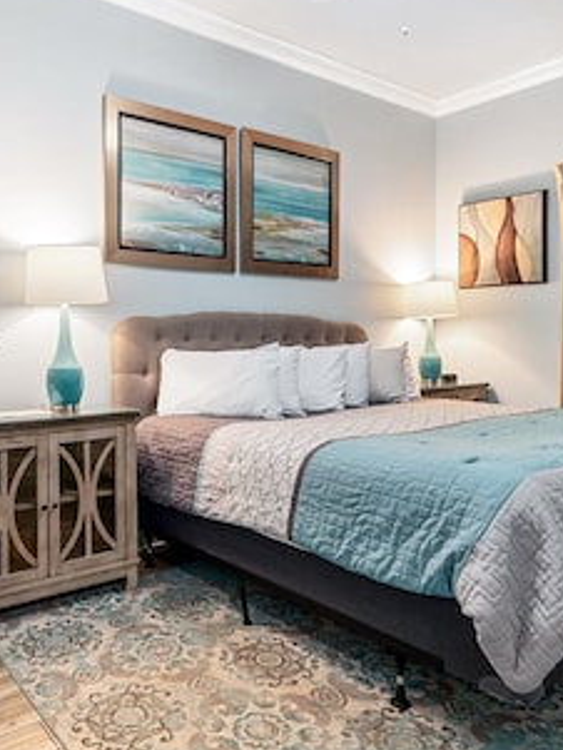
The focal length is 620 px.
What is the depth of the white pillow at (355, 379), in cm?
345.4
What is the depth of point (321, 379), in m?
3.24
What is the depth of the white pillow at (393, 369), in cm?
358.6
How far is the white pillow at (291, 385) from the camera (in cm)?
312.1
